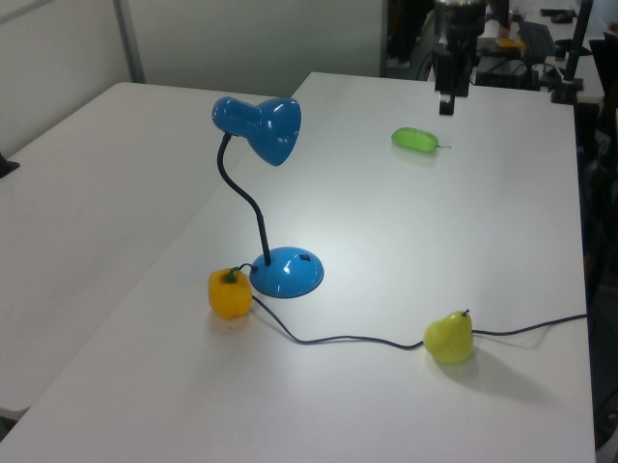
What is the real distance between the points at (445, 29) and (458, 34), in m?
0.02
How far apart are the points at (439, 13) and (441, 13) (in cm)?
0.5
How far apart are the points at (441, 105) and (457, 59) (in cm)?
7.2
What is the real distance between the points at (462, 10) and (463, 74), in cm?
14.3
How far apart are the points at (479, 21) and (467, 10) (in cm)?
2.9
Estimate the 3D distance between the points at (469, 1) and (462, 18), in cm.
2.6
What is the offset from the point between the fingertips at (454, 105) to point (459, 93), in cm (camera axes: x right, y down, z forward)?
1.6, -2.8, 3.1
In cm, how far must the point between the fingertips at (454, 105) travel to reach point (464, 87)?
4.7
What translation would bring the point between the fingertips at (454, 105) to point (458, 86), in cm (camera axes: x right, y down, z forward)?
1.3, -3.8, 2.6
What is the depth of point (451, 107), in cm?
91.8
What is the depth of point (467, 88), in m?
0.99
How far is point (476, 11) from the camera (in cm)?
85.7
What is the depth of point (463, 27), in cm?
86.6
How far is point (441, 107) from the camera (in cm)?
91.8
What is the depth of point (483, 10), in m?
0.87
